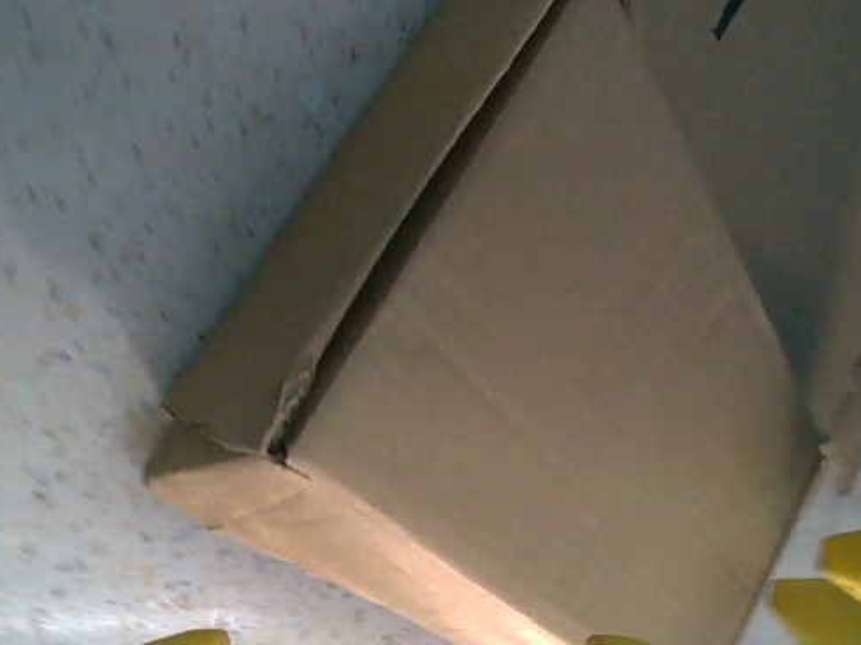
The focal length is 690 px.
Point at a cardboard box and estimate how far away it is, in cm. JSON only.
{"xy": [496, 398], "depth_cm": 18.3}
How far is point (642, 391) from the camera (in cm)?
22.8
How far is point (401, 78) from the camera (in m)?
0.20
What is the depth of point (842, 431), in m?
0.47
